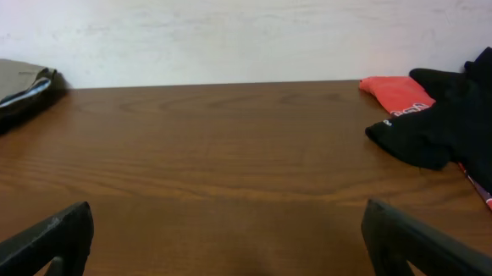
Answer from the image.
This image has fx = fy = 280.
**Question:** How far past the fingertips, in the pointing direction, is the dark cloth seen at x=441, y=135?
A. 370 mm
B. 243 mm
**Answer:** B

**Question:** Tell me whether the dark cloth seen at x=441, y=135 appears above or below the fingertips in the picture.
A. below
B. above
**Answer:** B

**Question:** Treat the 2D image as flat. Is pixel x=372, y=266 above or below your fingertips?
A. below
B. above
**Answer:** A

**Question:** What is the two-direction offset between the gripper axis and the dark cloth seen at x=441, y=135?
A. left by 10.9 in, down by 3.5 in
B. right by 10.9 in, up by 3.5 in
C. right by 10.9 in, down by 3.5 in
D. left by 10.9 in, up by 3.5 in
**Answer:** C

